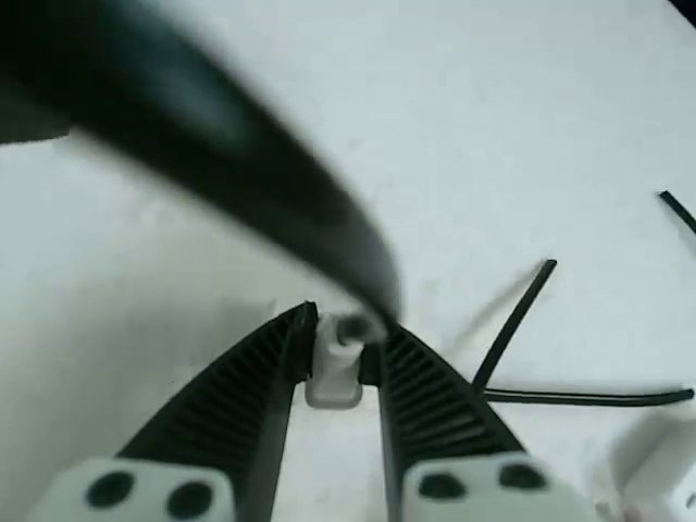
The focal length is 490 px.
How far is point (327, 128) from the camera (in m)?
0.229
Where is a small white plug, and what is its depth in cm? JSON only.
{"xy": [331, 375], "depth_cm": 12.3}
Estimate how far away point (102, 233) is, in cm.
18.6
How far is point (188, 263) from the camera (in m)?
0.189
